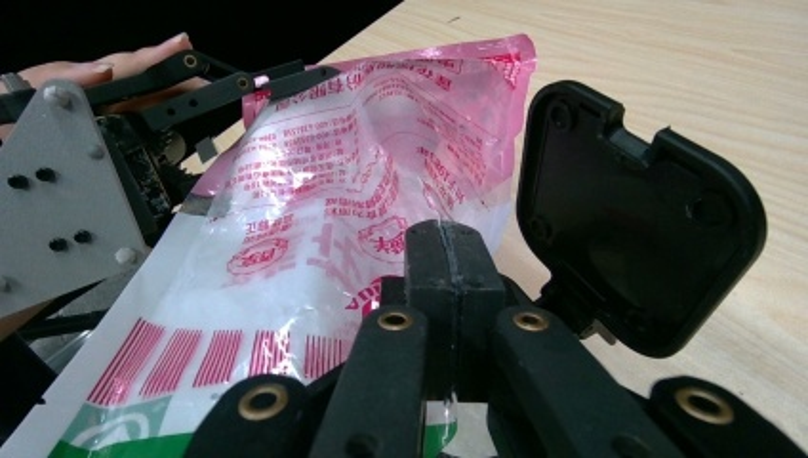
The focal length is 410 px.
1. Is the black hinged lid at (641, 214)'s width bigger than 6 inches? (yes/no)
No.
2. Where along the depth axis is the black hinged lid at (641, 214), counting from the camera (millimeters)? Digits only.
111
